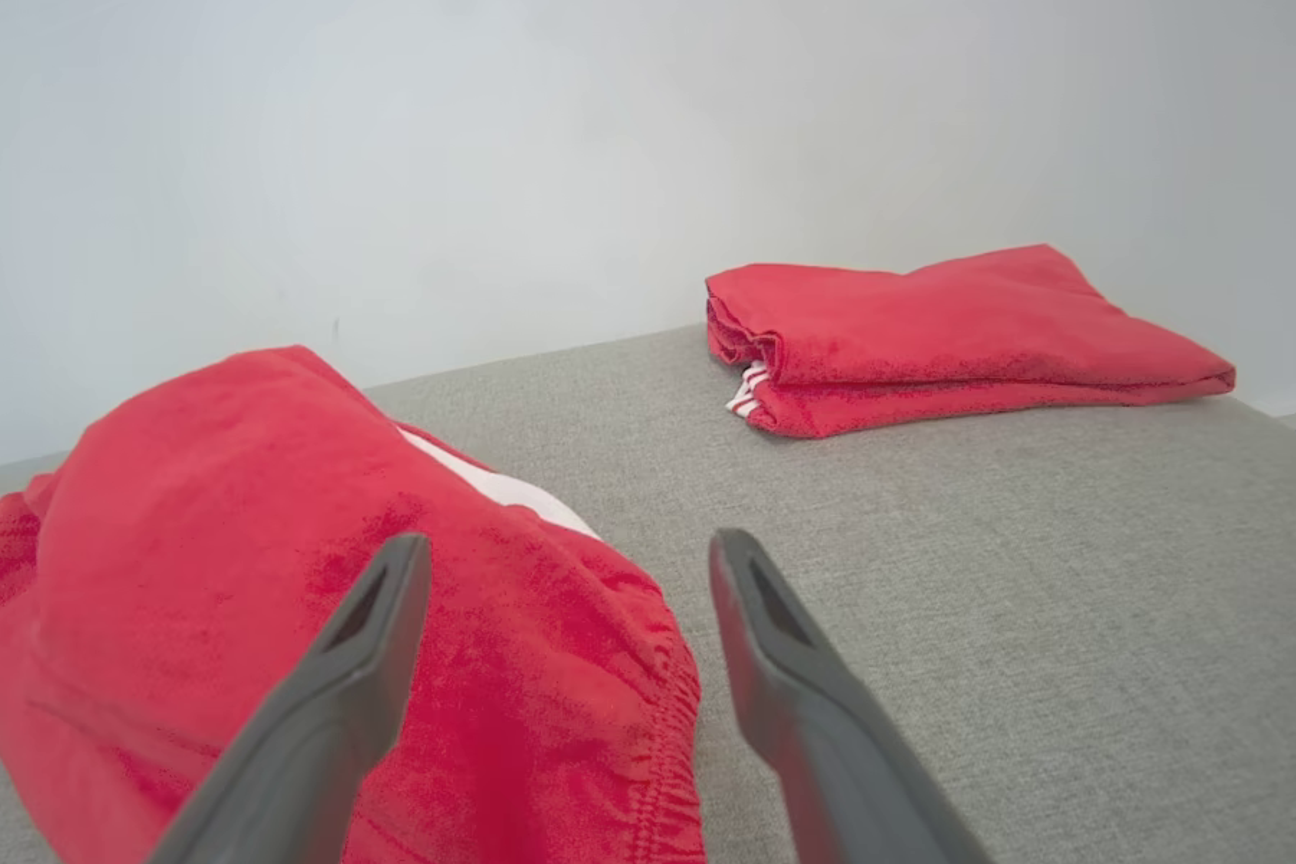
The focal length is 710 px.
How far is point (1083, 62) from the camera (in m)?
0.533
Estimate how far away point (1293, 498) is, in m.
0.240
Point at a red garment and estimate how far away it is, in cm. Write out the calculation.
Location: (978, 334)
Edges: (718, 355), (1156, 326)
Size in pixels = √((1156 − 718)² + (355 − 326)²) = 439 px
True size ≈ 20.3 cm
Distance from the camera = focal length × true size / size in pixels = 710 × 20.3 / 439 = 32.8 cm
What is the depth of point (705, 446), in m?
0.305
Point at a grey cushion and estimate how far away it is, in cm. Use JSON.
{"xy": [1171, 633], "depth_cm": 19.7}
